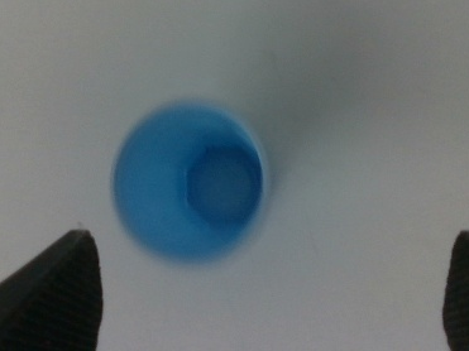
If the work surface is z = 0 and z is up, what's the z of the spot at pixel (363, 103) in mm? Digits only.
0

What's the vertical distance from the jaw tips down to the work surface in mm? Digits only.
193

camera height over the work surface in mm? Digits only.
315

